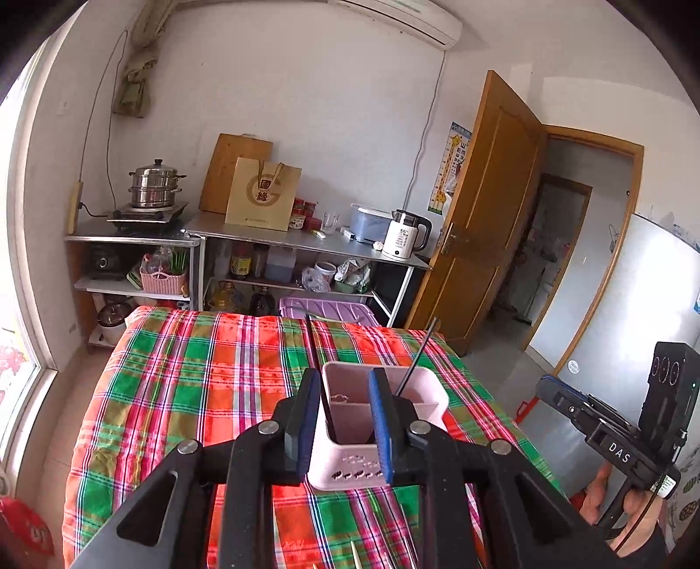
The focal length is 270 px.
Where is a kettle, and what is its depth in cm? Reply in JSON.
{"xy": [399, 244], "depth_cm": 126.1}
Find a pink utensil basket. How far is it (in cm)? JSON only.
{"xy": [348, 463], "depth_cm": 26.1}
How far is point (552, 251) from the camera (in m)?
2.990
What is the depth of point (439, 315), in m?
1.641
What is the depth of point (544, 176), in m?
2.292
